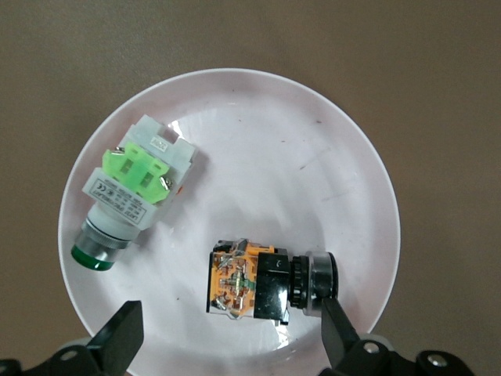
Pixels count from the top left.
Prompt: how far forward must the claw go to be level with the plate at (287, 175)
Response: Approximately 0.7 inches.

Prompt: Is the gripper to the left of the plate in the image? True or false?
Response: True.

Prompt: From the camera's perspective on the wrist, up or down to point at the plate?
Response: Up.

